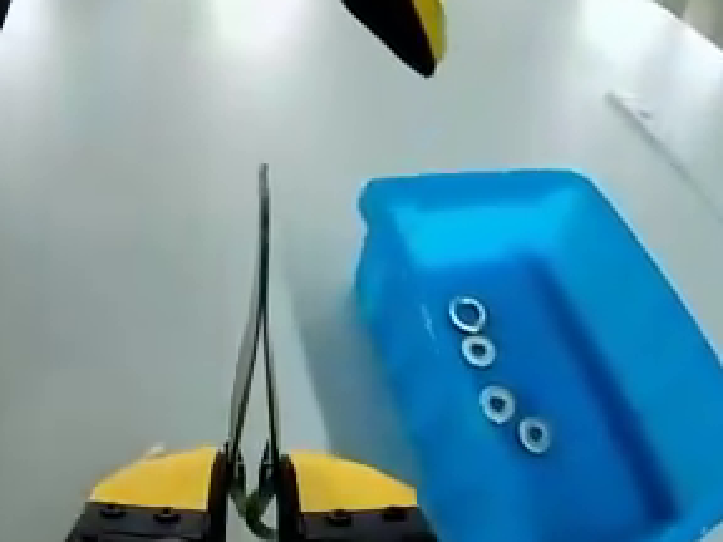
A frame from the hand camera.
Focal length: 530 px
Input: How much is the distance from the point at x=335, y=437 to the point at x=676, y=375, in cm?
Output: 14.2 cm.
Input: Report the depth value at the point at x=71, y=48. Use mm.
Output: 335 mm.
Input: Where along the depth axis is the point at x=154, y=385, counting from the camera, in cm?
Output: 18.3 cm.
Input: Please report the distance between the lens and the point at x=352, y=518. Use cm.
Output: 8.3 cm.
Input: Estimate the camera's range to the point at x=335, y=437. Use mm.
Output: 186 mm.
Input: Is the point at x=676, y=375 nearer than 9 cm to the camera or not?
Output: Nope.
